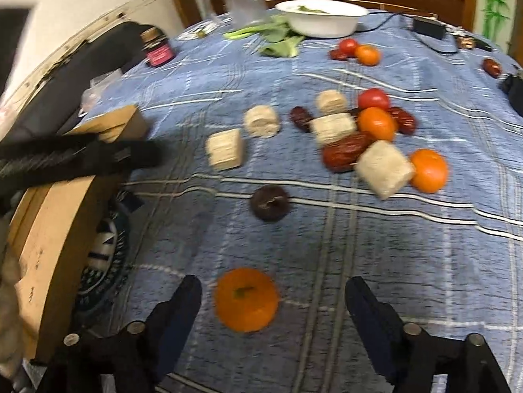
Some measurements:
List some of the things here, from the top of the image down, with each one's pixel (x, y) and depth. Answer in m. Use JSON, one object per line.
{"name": "red tomato", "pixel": [348, 46], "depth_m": 0.261}
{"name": "green leafy vegetable", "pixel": [287, 47], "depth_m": 0.309}
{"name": "red date", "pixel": [336, 54], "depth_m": 0.265}
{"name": "red tomato", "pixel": [372, 97], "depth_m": 0.190}
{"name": "beige cube", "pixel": [328, 102], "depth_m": 0.195}
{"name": "red date", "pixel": [300, 117], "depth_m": 0.204}
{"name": "red date", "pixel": [407, 123], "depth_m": 0.177}
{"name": "beige cube", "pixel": [331, 128], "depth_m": 0.177}
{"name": "beige cube", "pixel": [224, 150], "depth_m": 0.185}
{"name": "red date", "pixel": [340, 156], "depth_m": 0.164}
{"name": "beige cube", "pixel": [385, 169], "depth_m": 0.141}
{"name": "dark brown round chocolate", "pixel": [270, 203], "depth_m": 0.158}

